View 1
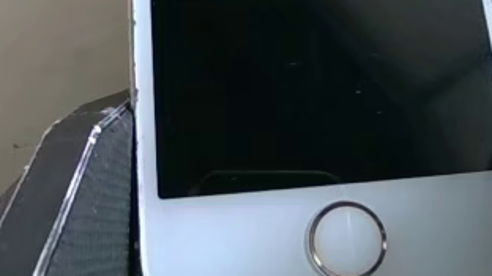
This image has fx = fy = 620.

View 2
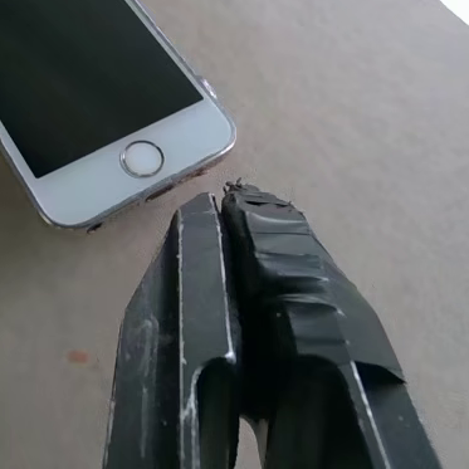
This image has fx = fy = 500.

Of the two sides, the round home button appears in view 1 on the right.
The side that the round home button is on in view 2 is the left.
